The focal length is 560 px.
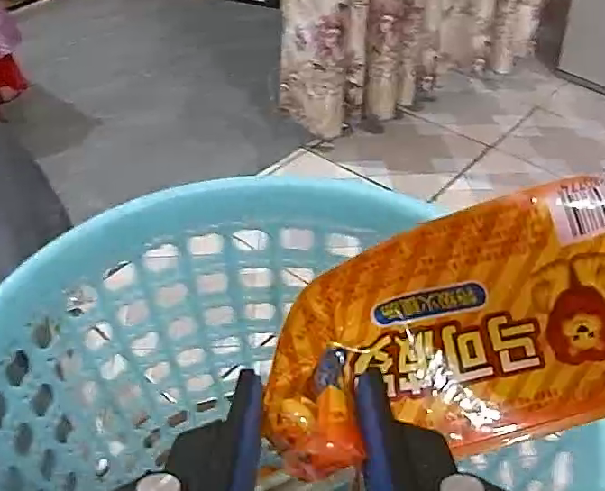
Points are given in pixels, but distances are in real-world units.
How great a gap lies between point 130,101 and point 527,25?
111.4cm

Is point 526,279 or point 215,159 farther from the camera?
point 215,159

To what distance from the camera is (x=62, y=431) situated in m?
0.245

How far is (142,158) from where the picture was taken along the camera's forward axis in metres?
1.219

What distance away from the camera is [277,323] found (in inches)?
12.39

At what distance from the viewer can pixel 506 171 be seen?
115.9 centimetres

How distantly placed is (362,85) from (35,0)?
6.900ft

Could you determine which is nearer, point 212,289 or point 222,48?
point 212,289

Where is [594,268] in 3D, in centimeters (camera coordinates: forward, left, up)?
(11.6, -6.8, -0.5)

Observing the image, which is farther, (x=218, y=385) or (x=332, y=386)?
(x=218, y=385)

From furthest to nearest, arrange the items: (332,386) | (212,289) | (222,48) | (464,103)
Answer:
(222,48) > (464,103) > (212,289) > (332,386)

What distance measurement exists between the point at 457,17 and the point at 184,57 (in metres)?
0.853

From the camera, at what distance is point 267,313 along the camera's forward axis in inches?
12.32

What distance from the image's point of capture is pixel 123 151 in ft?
4.079

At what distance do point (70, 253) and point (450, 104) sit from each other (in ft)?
4.236

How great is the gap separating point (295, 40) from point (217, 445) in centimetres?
104.7

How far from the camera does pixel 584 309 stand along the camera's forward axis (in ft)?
0.382

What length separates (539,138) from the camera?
1272 millimetres

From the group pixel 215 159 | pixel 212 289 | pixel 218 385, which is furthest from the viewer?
pixel 215 159

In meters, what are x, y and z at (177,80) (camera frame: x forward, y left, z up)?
(1.517, 0.359, 0.471)

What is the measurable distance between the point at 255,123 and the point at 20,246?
39.27 inches

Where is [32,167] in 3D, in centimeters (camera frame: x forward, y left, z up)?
(53.5, 28.5, 8.2)

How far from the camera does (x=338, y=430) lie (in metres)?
0.110
